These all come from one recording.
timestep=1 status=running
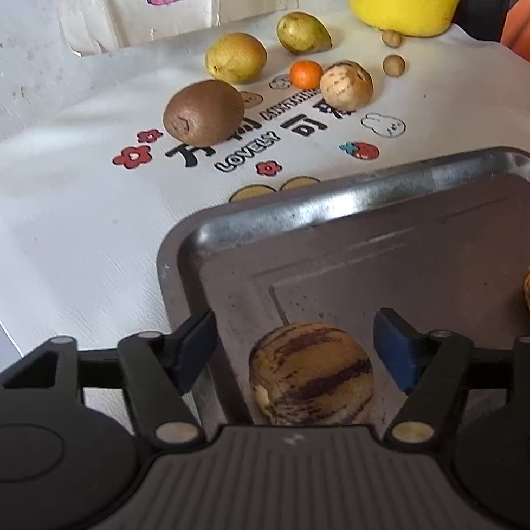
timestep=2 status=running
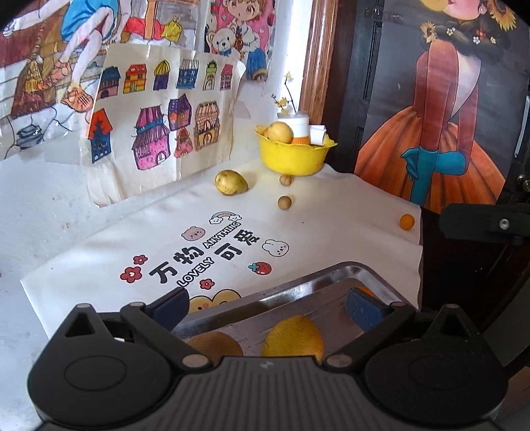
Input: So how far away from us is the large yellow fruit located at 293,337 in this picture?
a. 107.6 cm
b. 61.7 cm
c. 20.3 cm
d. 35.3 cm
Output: c
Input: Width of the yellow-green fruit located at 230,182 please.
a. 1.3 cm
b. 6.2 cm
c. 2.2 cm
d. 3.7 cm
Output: b
